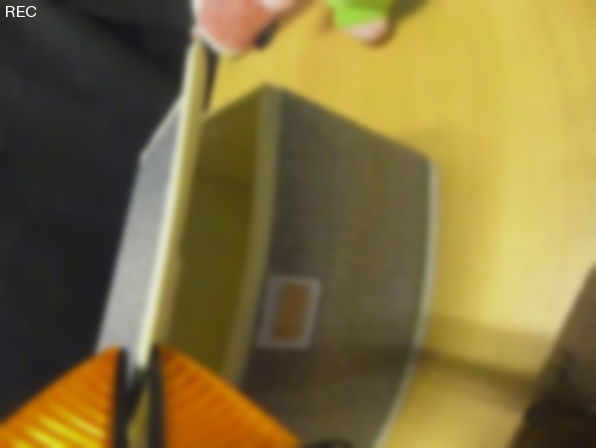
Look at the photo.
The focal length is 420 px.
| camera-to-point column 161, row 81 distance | 38.9in |
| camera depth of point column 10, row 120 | 29.7in |
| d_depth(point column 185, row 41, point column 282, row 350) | 28.4in |
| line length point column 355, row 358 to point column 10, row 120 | 36.3in |
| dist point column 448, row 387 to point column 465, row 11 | 13.4in |
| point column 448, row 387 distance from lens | 10.6in |
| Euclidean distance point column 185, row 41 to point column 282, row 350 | 37.9in |
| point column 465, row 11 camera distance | 12.4in |
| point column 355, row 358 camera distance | 9.5in |
